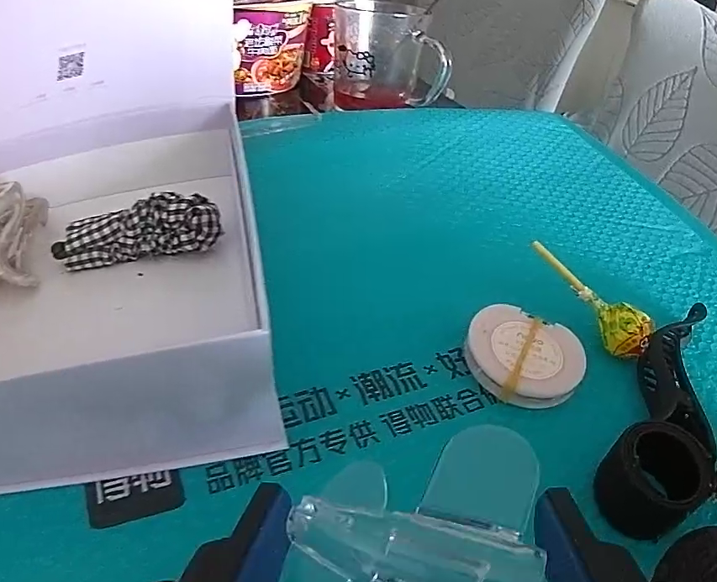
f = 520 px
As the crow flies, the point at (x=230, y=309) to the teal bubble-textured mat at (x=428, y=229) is 12 centimeters.
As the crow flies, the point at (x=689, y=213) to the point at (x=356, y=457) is 31 centimeters.
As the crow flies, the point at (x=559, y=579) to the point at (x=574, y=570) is 1 centimeter.
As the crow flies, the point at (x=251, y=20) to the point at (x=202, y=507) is 44 centimeters.
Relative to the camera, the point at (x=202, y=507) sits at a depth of 16 centimeters.
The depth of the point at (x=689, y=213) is 32 centimeters.
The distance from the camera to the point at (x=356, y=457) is 18 centimeters.
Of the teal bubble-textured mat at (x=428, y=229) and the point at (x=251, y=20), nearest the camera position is the teal bubble-textured mat at (x=428, y=229).
